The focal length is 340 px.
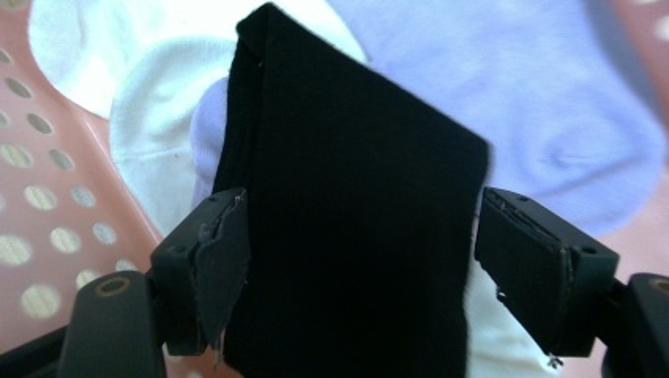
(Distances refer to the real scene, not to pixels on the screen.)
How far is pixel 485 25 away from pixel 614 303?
105 mm

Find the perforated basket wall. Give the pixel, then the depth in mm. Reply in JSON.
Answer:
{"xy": [49, 237], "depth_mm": 97}

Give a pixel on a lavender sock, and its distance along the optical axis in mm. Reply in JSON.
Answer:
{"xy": [554, 118], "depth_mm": 127}

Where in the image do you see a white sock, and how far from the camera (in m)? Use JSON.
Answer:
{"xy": [149, 118], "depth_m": 0.123}

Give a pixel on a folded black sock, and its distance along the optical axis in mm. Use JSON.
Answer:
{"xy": [355, 237], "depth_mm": 104}

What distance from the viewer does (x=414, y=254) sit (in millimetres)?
104

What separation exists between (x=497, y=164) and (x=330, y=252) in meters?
0.071

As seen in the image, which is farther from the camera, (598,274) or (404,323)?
(404,323)

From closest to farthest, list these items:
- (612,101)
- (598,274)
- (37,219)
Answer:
1. (598,274)
2. (37,219)
3. (612,101)

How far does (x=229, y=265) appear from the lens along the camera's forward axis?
0.273 ft

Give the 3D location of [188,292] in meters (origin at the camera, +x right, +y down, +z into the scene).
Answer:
(-0.028, 0.020, 0.066)

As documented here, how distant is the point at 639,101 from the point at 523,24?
0.166 feet

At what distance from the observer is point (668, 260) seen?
12.7 centimetres

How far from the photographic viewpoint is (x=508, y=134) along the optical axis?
128 mm

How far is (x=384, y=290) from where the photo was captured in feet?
0.344

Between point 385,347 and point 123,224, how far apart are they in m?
0.103

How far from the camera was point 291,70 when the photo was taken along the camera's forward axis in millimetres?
99

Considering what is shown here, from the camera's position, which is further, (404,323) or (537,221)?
(404,323)

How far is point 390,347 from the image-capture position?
4.09 inches

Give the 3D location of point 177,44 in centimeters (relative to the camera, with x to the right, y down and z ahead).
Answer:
(-5.5, -5.1, 12.0)

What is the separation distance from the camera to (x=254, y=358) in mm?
100
